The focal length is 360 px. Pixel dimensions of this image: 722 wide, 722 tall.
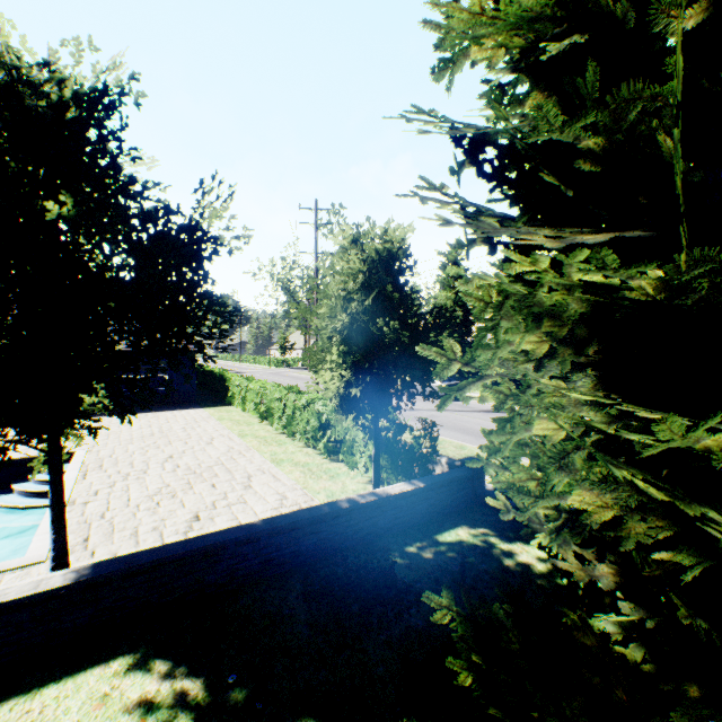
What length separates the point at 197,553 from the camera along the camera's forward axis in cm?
505

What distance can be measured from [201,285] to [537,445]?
575 cm

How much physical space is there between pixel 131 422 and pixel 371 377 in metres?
4.19

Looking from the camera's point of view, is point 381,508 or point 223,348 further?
point 381,508

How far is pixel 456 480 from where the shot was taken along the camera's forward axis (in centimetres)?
786

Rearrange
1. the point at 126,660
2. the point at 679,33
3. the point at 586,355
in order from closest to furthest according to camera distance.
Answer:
the point at 679,33 → the point at 586,355 → the point at 126,660

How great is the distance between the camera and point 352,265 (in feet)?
22.9

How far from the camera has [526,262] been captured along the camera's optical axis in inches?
82.0

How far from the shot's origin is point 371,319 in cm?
736

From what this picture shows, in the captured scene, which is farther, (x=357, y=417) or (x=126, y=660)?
(x=357, y=417)

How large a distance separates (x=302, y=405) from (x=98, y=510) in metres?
6.51

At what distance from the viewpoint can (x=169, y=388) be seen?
203 inches

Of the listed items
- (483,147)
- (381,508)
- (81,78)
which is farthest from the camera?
(381,508)

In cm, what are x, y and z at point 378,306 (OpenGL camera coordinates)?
(35, 109, -721)

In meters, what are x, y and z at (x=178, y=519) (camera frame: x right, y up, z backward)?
(-3.76, -3.27, -7.46)

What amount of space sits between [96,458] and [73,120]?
10563 mm

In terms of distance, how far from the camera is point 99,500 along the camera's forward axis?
8.39m

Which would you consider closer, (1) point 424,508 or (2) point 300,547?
(2) point 300,547

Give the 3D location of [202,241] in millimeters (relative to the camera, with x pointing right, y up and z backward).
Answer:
(-2442, 1834, -5562)

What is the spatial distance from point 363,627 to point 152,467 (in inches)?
343

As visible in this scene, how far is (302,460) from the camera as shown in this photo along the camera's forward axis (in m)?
11.4

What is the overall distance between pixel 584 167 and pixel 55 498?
6965 mm

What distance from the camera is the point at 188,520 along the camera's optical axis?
7410 millimetres
